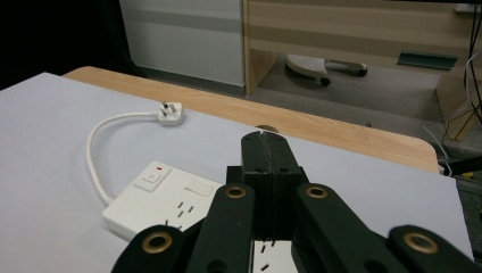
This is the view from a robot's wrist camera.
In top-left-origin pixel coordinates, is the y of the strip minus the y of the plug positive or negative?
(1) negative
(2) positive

(2) positive

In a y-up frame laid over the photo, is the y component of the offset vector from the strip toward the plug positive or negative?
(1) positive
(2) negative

(1) positive

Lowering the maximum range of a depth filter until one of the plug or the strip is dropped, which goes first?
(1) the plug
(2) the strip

(1) the plug

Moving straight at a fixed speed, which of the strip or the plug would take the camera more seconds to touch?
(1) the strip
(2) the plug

(2) the plug

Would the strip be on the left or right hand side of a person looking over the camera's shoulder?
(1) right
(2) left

(2) left

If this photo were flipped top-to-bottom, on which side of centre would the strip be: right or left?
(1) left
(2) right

(1) left

